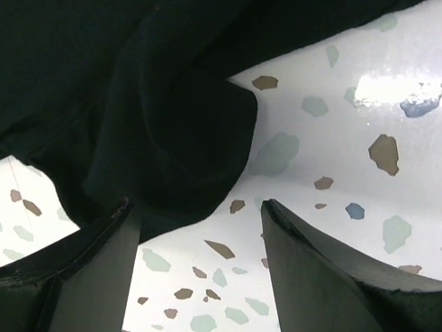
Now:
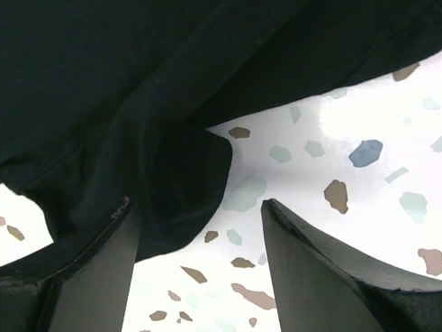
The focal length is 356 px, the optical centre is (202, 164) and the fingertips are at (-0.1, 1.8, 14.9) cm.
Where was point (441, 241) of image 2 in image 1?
out of view
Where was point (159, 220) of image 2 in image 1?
[176, 184]
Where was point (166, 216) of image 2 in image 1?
[183, 180]
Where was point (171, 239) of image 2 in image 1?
[191, 209]
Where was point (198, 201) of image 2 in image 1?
[218, 163]
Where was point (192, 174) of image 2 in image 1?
[210, 131]
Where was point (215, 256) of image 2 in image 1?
[243, 229]
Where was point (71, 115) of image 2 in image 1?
[74, 72]
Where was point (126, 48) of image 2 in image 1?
out of view
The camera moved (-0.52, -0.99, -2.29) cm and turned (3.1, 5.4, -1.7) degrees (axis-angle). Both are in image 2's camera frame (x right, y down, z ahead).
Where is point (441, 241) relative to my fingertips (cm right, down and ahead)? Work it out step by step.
Same point in image 1: out of view, so can't triangulate
Estimated depth ≈ 17.7 cm
Right of the camera ≈ 12.1 cm
Down from the camera ≈ 3.9 cm
Offset = (right, down, depth) − fingertips = (12.1, 3.9, 17.7) − (-0.1, 1.8, 14.9) = (12.2, 2.1, 2.8) cm
Between the fingers? no
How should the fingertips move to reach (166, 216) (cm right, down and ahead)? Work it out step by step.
Same point in image 1: (183, 180)
Lens distortion: small
With the camera's turn undone = (183, 180) rotated by (-3.1, -5.4, 1.7) degrees = (148, 199)
Disparity in x = 148 − 166 = -18 px
Pixels from centre = 148 − 202 = -54 px
Depth = (focal length × move right − pixels from centre × move ahead) ÷ disparity = (356 × (-0.52) − (-54) × (-2.29)) ÷ (-18) = (-185.12 − 123.66) ÷ (-18) = -308.78 ÷ (-18) = 17.2 cm
Right of the camera = (x − centre x) × depth ÷ focal length = (166 − 202) × 17.2 ÷ 356 = -1.7 cm
Down from the camera = (y − centre y) × depth ÷ focal length = (216 − 164) × 17.2 ÷ 356 = 2.5 cm
Offset = (right, down, depth) − fingertips = (-1.7, 2.5, 17.2) − (-0.1, 1.8, 14.9) = (-1.6, 0.7, 2.3) cm
Between the fingers? no
